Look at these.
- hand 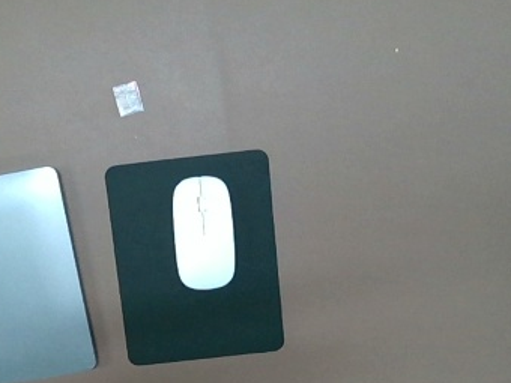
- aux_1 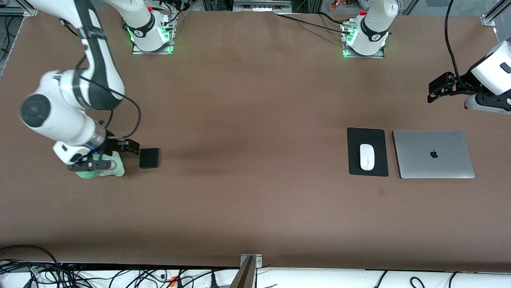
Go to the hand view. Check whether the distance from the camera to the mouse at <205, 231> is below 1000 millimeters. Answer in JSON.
{"answer": true}
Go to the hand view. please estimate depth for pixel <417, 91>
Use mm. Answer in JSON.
{"answer_mm": 610}
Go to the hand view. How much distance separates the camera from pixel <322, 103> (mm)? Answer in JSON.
{"answer_mm": 598}
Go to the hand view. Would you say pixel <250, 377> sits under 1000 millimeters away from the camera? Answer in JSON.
{"answer": true}
